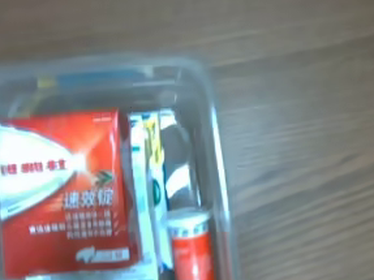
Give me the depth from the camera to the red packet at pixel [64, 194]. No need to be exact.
0.24 m

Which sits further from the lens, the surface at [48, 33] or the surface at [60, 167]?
the surface at [48, 33]

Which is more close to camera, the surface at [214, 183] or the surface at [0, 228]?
the surface at [0, 228]

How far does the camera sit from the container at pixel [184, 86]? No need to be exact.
0.35 m

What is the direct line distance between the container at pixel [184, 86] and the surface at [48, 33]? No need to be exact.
0.11 m

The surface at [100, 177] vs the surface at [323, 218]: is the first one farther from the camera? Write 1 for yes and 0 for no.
0

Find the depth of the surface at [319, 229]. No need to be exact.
0.34 m

